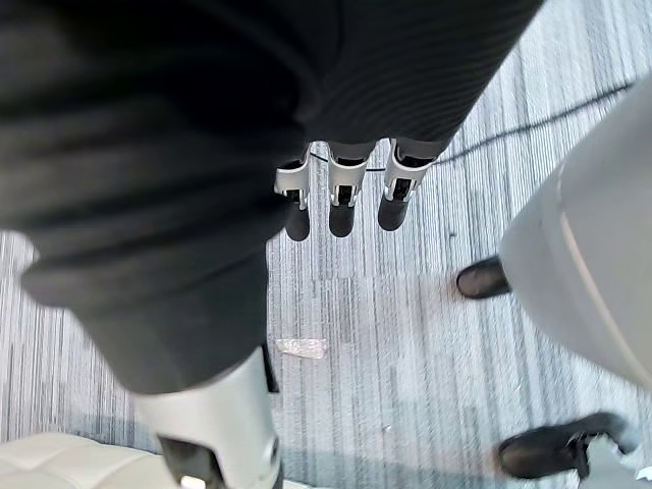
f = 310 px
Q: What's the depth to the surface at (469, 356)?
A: 528 mm
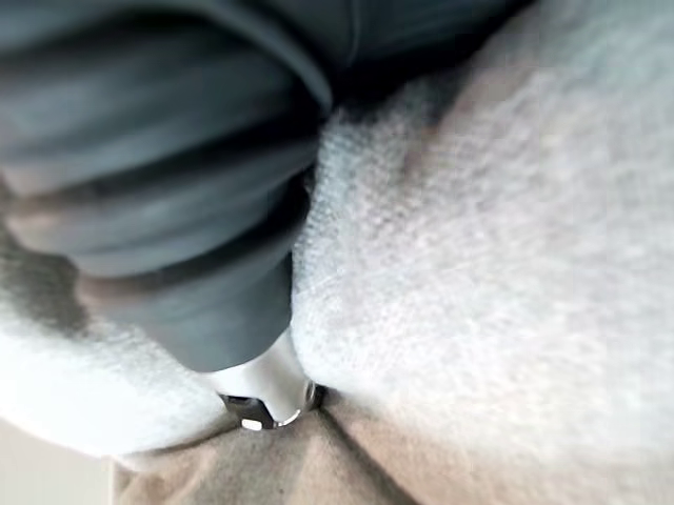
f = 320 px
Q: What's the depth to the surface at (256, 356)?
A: 68 mm
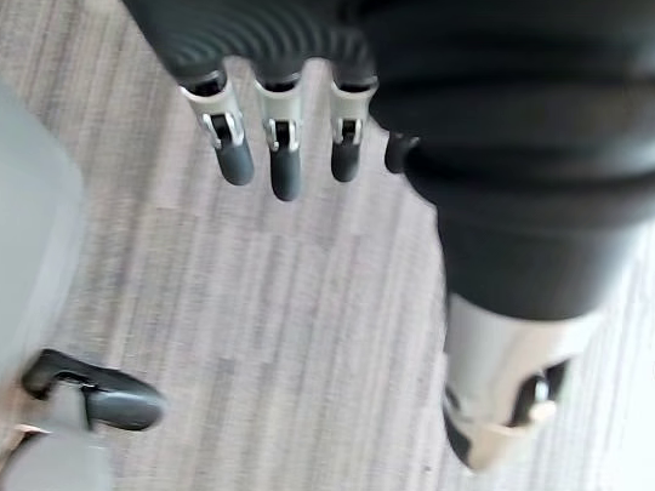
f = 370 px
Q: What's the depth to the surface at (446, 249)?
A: 77 mm
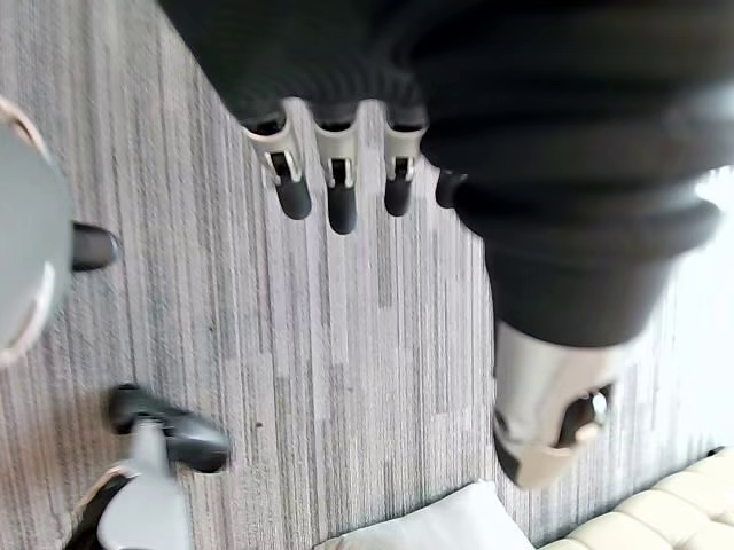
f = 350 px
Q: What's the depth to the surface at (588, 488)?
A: 1009 mm
